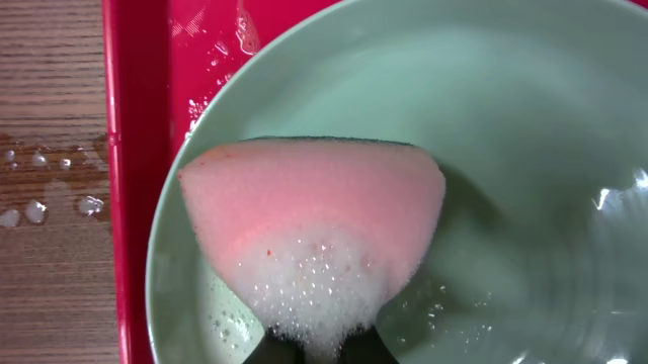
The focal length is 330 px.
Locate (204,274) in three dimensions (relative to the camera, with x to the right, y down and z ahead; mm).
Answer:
(-40, 31, 109)

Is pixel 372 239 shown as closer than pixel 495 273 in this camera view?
Yes

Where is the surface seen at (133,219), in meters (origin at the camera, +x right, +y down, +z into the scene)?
(-0.063, 0.012, 0.107)

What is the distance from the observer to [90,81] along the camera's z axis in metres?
0.121

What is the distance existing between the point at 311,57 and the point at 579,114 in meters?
0.084

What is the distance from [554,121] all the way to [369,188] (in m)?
0.071

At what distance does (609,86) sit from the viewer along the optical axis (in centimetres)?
9.6

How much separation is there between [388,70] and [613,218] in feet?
0.284

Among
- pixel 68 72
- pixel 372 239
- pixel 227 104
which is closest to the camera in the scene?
pixel 372 239

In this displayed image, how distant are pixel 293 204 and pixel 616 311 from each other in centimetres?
11.4

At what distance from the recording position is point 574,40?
0.092m

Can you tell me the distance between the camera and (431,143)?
4.24 inches

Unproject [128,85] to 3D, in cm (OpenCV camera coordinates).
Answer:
(-6.4, -3.2, 10.5)

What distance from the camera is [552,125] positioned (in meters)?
0.103

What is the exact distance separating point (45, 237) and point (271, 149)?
110 mm

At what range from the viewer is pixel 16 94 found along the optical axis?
0.123 metres

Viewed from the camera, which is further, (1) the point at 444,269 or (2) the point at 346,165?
(1) the point at 444,269

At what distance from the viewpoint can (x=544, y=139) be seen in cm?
10.4

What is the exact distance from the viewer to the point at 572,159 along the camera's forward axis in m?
0.104

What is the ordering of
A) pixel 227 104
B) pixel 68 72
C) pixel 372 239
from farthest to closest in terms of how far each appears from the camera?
pixel 68 72, pixel 227 104, pixel 372 239

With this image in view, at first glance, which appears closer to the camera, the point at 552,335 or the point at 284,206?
the point at 284,206

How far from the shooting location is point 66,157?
12.3 cm

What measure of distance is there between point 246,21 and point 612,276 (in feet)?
0.489
